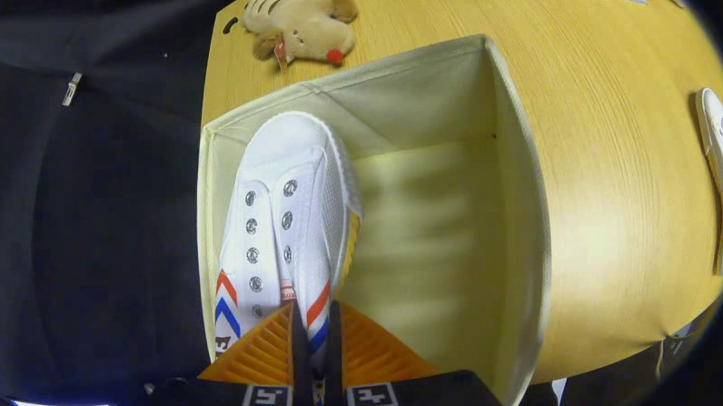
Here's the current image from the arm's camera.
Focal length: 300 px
- Can you tell how far the surface at <163, 99> is from the camera? No need to be exact.
- Approx. 77 cm.
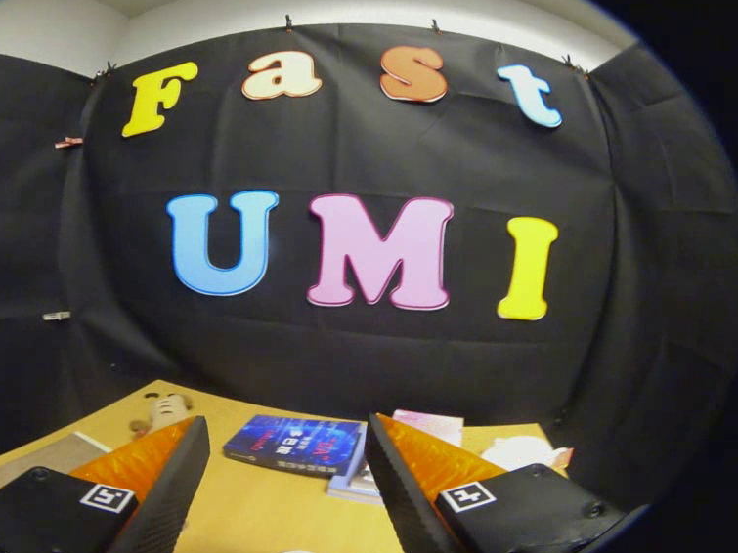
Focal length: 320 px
- Can you tell how far the blue book at <297, 445> is from the camera? No need to be exact.
- Approx. 54 cm.
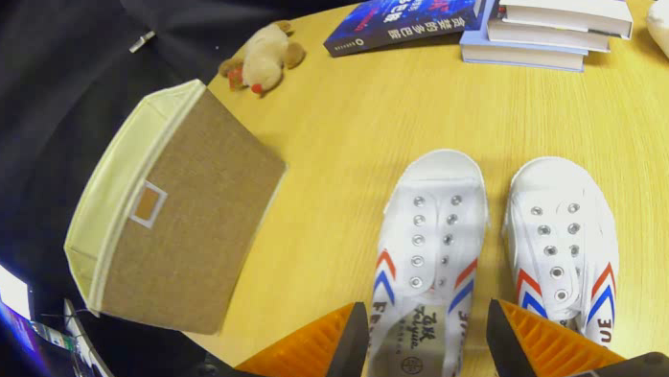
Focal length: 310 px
- Can you tell how far the storage box at <174, 221> is from the camera? No need to be exact.
- Approx. 29 cm.
